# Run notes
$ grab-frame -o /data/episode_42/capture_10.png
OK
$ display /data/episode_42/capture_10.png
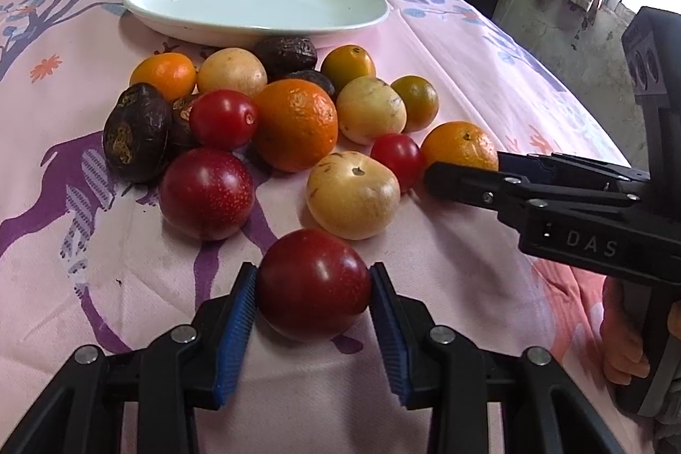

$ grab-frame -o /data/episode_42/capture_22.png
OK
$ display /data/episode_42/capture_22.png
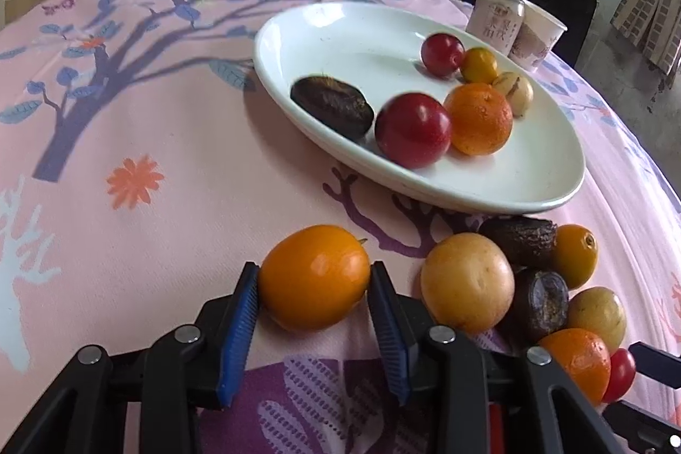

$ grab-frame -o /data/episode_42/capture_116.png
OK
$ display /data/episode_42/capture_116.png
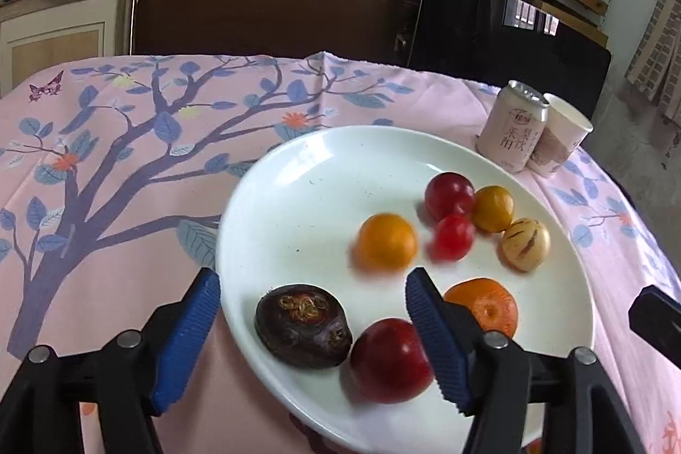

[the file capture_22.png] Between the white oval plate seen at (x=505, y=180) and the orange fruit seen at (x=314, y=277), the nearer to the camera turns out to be the orange fruit.
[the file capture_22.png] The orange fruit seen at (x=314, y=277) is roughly 41mm across.
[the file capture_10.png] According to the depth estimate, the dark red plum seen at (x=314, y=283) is 102mm from the camera.
